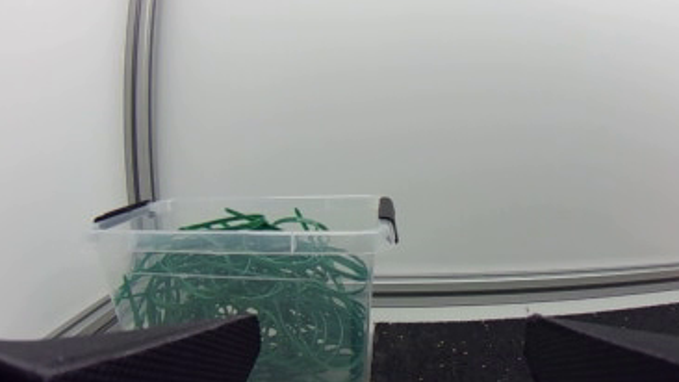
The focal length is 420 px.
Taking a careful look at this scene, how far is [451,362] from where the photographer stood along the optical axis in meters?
0.402

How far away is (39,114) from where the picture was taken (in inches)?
16.42

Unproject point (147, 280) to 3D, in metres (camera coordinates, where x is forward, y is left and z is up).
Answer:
(0.332, 0.168, -0.075)

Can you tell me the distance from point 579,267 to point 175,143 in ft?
2.253

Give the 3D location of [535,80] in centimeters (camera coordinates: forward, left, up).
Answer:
(57.0, -29.0, 17.1)

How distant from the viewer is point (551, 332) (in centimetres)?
8.4

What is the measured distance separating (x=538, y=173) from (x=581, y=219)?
0.109 m

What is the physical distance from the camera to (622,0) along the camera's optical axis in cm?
52.8

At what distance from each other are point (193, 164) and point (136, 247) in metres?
0.342

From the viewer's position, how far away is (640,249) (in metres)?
0.584

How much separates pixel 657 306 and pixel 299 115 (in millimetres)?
601

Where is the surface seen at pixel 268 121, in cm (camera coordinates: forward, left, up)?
(62.5, 10.9, 10.5)

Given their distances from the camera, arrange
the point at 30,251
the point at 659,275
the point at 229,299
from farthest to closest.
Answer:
the point at 659,275 > the point at 30,251 > the point at 229,299

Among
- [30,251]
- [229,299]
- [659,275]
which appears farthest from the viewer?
[659,275]

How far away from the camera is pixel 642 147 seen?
560 millimetres

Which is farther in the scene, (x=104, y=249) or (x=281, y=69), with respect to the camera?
(x=281, y=69)

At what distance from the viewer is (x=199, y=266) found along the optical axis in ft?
1.043

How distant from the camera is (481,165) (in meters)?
0.598

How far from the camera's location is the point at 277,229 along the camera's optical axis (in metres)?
0.431

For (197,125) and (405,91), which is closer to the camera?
(405,91)

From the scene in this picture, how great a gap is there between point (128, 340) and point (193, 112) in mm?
621

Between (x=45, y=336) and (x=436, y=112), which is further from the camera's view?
(x=436, y=112)

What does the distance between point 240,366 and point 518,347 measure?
0.412 metres
